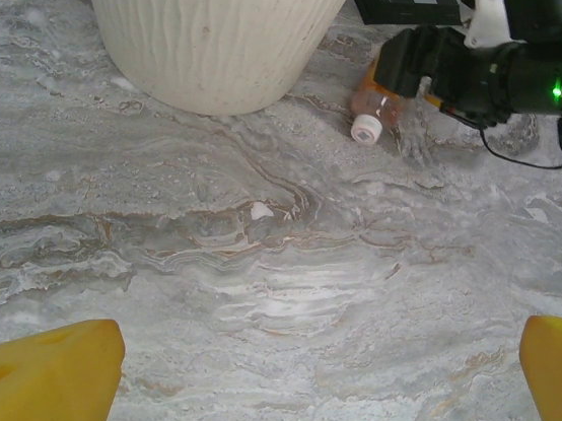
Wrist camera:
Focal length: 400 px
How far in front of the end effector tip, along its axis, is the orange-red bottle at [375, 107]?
35.1 cm

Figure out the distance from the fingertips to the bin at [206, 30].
26.2 cm

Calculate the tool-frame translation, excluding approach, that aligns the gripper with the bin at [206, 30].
8.3 cm to the left and 5.3 cm up

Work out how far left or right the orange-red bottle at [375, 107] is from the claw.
6.0 cm to the right

